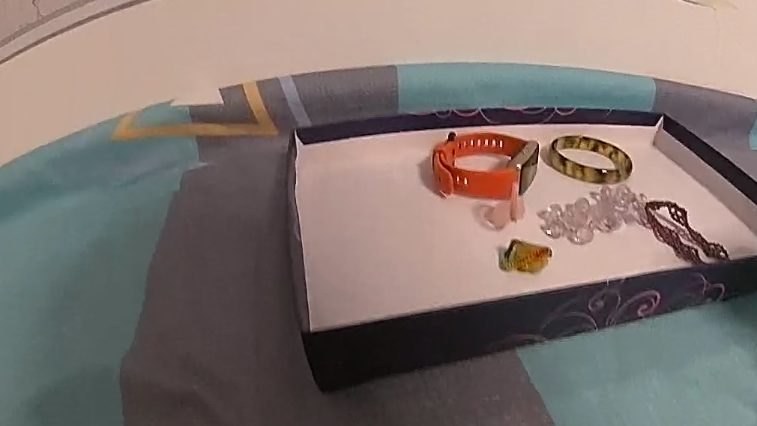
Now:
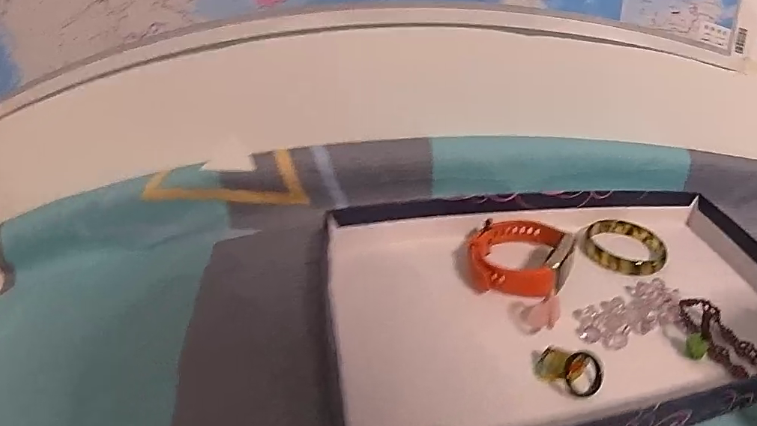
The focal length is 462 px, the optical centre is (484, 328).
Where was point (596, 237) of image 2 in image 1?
[560, 150]
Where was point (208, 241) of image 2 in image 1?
[177, 173]
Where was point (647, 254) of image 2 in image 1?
[612, 165]
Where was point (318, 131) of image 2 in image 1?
[286, 64]
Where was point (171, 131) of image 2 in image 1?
[142, 72]
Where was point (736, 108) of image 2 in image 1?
[702, 40]
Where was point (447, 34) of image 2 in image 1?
out of view
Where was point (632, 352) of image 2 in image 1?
[598, 245]
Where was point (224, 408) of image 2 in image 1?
[189, 311]
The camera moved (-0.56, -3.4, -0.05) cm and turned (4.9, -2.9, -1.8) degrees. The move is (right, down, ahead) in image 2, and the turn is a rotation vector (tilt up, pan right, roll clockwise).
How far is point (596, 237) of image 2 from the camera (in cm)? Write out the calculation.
Match in image 1: (560, 150)
Lens distortion: too large to triangulate
Depth ≈ 33.2 cm
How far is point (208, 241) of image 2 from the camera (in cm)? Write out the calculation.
Match in image 1: (177, 173)
Lens distortion: too large to triangulate
Depth ≈ 30.1 cm
